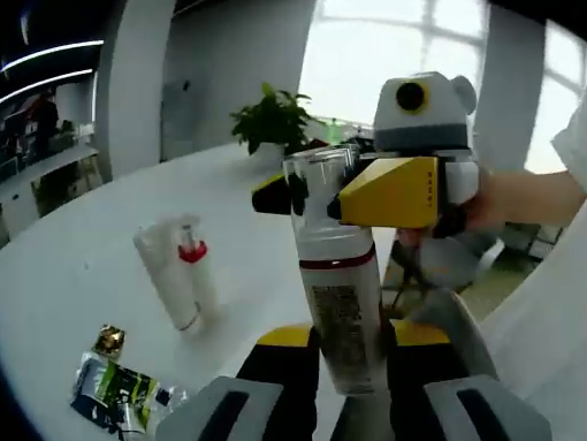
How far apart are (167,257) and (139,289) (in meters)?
0.222

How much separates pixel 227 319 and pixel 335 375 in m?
0.303

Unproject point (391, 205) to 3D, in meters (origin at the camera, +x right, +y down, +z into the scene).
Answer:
(0.030, -0.005, 0.070)

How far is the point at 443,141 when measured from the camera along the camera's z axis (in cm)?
14.0

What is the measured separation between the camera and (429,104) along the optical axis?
13.9 centimetres

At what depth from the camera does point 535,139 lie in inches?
49.34

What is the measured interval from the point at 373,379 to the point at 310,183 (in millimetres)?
95

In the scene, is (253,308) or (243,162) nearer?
(253,308)

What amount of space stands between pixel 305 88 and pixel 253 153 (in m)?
1.584

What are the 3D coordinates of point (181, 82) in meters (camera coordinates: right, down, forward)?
(-1.573, -1.753, 2.586)

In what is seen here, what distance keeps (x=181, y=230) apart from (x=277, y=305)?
8.03 inches

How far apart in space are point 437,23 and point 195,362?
8.574 feet

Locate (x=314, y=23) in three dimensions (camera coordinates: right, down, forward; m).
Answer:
(0.090, -1.940, 1.833)

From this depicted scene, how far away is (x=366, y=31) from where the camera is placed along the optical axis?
5.528 ft

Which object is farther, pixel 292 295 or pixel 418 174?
pixel 292 295

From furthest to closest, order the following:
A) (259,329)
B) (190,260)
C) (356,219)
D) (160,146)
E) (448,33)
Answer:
1. (160,146)
2. (448,33)
3. (259,329)
4. (190,260)
5. (356,219)

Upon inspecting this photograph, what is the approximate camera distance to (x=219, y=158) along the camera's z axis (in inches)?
48.43

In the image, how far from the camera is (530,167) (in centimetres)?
137.6

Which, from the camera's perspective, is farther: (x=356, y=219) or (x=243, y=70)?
(x=243, y=70)

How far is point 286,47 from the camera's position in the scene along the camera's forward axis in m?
2.040

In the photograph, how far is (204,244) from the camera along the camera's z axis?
0.320 metres

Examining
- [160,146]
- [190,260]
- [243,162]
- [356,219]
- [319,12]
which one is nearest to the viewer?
[356,219]

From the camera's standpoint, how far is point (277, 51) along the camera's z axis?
81.95 inches
